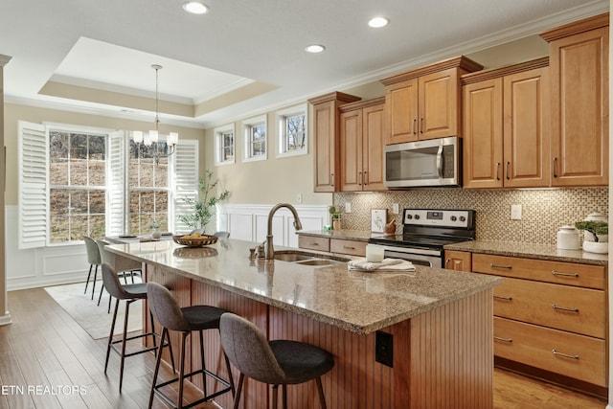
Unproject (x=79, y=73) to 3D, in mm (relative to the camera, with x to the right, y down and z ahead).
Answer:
(-3135, -1808, 5434)

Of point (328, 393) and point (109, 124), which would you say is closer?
point (328, 393)

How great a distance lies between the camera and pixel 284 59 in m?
4.01

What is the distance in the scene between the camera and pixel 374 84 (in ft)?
14.8

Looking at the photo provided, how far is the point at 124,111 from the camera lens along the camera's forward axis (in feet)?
20.8

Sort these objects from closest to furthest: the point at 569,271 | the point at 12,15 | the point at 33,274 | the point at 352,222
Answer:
the point at 569,271, the point at 12,15, the point at 352,222, the point at 33,274

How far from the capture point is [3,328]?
156 inches

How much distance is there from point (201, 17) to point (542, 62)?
8.57ft

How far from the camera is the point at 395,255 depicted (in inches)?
139

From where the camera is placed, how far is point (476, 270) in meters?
3.01

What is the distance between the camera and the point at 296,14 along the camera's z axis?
3043 millimetres

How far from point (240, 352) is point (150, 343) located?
7.42ft

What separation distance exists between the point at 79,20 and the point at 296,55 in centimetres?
187

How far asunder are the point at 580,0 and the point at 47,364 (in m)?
4.87

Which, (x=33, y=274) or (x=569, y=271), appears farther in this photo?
(x=33, y=274)

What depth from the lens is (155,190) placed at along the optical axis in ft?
22.7

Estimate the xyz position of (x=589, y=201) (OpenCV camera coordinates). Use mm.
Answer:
(2110, -21, 2939)

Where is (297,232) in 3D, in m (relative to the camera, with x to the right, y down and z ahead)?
(-0.11, 0.34, 4.89)

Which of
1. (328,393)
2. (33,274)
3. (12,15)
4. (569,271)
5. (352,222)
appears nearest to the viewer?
(328,393)

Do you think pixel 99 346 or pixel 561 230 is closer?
pixel 561 230

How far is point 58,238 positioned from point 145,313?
360cm

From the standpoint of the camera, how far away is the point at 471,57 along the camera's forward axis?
3674 millimetres

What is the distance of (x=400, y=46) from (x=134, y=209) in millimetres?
5048
